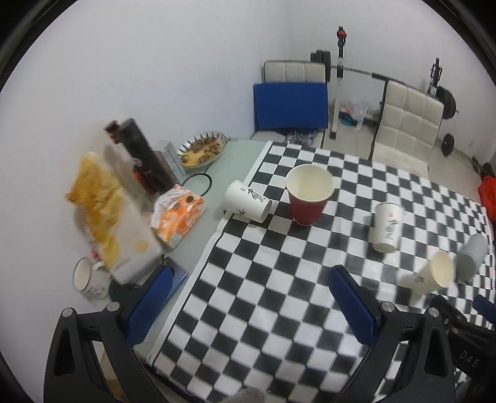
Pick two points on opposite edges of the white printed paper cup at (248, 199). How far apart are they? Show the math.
Real span ≈ 5.9 cm
Edge pixels: (239, 215), (254, 191)
Span in pixels = sqrt((254 - 239)^2 + (215 - 191)^2) = 28 px
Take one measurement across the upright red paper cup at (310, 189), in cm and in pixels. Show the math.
Real span ≈ 11.5 cm
Edge pixels: (305, 163), (317, 220)
Span in pixels = sqrt((317 - 305)^2 + (220 - 163)^2) = 58 px
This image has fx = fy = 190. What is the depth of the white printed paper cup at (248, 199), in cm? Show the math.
Depth = focal length * real span / span in pixels = 190 * 5.9 / 28 = 40.0 cm
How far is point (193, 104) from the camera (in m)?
0.609
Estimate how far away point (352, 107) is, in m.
1.623
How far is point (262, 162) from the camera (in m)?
0.530
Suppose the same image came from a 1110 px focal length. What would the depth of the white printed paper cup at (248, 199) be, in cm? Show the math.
Depth = focal length * real span / span in pixels = 1110 * 5.9 / 28 = 233.9 cm
